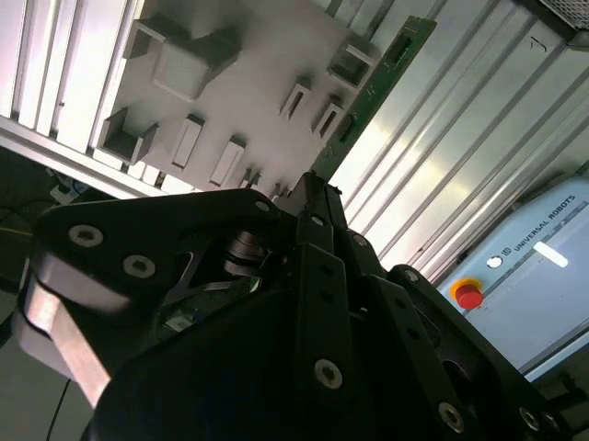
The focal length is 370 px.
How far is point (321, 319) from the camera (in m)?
0.078
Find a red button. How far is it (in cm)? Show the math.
Pixel: (469, 298)
Endpoints: (457, 302), (480, 291)
Apparent span = √((480 - 457)² + (302 - 291)²) = 25 px
Actual span ≈ 2.8 cm
Distance from the camera = focal length × actual span / apparent span = 370 × 2.8 / 25 = 41.4 cm
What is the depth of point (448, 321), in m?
0.108
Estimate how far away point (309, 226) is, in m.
0.120
